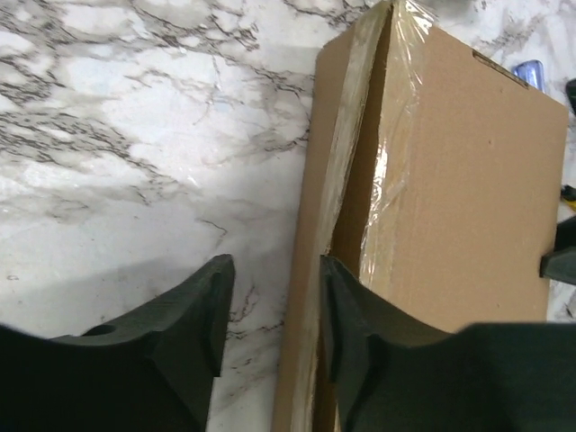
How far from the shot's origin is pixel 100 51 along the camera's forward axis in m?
0.156

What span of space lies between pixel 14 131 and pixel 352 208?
146 millimetres

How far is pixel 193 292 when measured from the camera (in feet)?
0.327

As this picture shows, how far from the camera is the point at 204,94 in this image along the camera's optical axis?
18.1cm

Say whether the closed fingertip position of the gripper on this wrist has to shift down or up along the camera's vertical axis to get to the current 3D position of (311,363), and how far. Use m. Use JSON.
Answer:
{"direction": "down", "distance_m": 0.050}

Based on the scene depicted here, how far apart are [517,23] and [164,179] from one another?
1.144 feet

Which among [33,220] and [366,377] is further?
[33,220]

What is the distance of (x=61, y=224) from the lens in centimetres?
15.2

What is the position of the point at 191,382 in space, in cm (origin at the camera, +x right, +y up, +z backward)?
(-2.7, -4.4, -9.4)

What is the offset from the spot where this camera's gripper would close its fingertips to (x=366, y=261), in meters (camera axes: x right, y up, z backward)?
(0.041, 0.000, -0.009)

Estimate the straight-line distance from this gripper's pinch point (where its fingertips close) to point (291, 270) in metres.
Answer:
0.063

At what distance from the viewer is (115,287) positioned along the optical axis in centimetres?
16.4

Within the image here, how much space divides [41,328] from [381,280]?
15.1 cm

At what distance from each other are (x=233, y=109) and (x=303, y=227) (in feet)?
0.249

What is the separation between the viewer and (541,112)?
0.235 metres

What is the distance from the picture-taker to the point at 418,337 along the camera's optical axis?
6.6cm

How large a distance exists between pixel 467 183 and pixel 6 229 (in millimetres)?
223

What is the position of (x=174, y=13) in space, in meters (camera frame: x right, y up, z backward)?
(-0.057, 0.101, -0.171)

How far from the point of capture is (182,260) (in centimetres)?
17.9

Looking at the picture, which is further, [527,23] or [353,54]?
[527,23]

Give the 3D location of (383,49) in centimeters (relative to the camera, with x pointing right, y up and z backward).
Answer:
(4.3, 7.8, -16.1)

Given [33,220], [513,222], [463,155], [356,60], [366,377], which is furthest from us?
[513,222]

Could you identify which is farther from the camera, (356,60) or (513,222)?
(513,222)

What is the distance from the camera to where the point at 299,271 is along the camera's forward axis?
0.204 m

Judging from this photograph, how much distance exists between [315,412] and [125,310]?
0.103m

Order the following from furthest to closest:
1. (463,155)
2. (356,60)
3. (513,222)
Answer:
(513,222), (463,155), (356,60)

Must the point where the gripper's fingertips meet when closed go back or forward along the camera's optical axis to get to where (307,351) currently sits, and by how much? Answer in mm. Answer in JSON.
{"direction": "forward", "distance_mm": 27}
